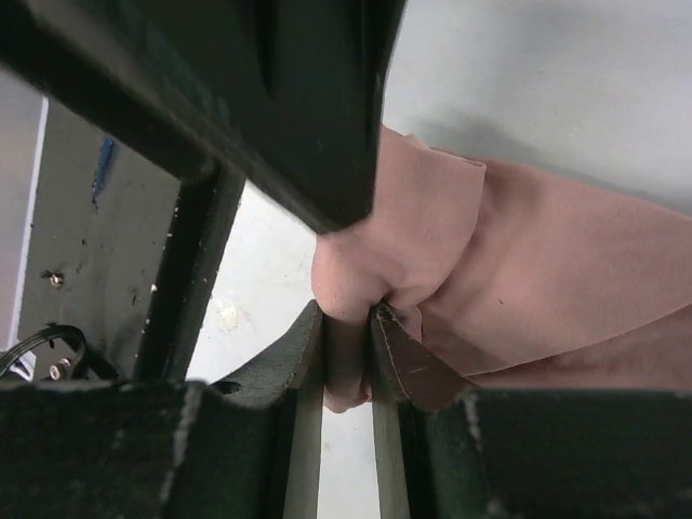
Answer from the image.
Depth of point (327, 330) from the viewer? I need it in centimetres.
Around 13.2 cm

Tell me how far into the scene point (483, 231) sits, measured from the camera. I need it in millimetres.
Around 132 mm

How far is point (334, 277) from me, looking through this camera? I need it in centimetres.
Around 12.8 cm

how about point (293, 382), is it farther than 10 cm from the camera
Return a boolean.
False

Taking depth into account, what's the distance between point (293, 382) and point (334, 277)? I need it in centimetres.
Around 5.2 cm

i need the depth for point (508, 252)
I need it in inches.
Around 5.1 in

